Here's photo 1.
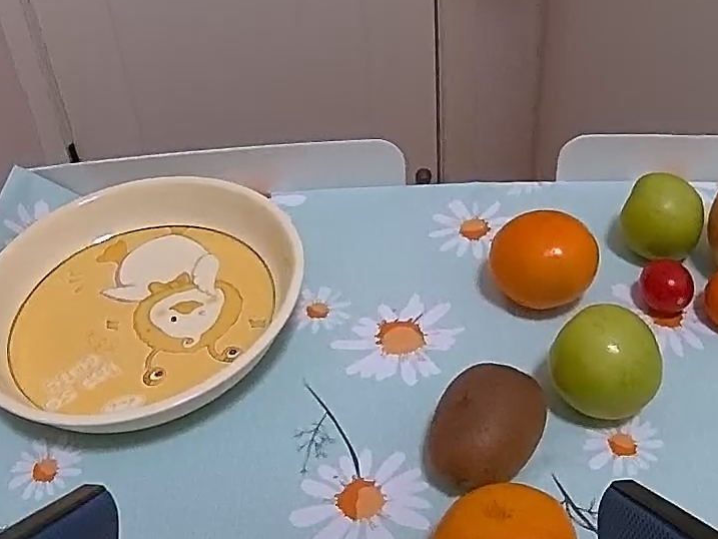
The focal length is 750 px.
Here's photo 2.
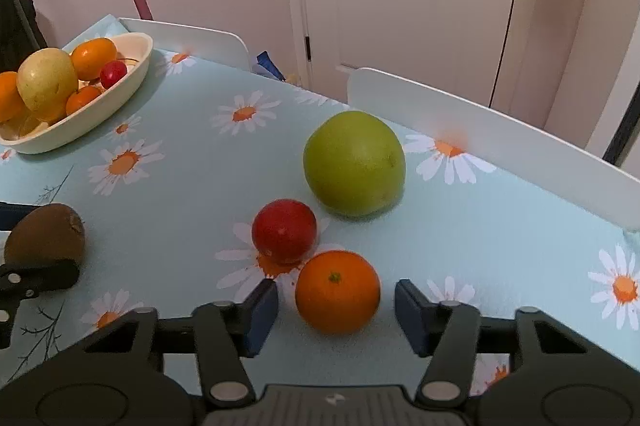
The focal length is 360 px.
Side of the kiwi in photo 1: right.
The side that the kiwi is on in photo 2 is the left.
